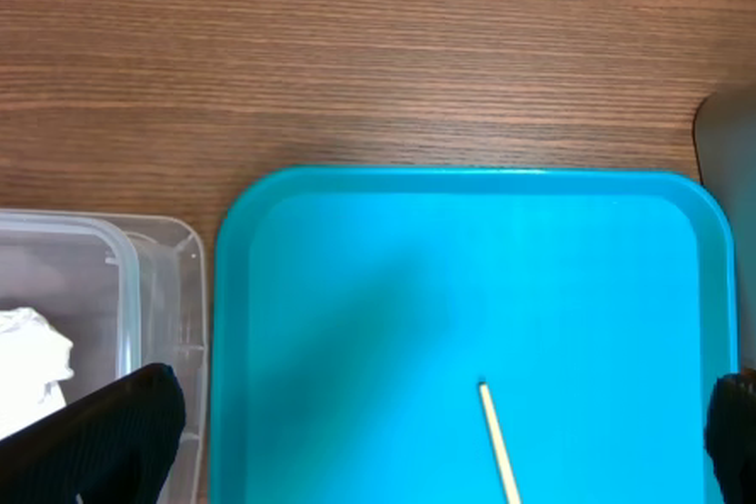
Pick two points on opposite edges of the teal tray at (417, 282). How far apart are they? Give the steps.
Real size ~ 29.9 cm
Edges: (216, 336), (734, 336)
Apparent size = 734 - 216 = 518 px
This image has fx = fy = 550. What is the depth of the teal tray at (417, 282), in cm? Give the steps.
Depth = focal length * real size / apparent size = 550 * 29.9 / 518 = 31.7 cm
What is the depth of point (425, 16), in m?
0.334
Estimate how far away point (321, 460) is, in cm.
30.3
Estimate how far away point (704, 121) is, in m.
0.351
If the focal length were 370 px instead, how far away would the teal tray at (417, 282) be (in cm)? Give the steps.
Depth = focal length * real size / apparent size = 370 * 29.9 / 518 = 21.4 cm
